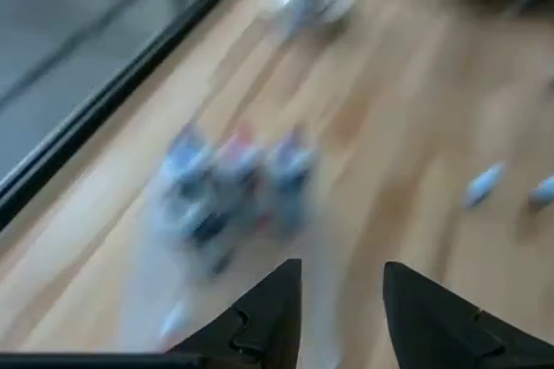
Along the viewing direction, how far away is the small white-capped bottle at [292, 157] in metres? Just the number.
Answer: 0.300
To pick up the small white-capped bottle at [292, 157], how wide is it across in metres? Just the number.
Answer: 0.036
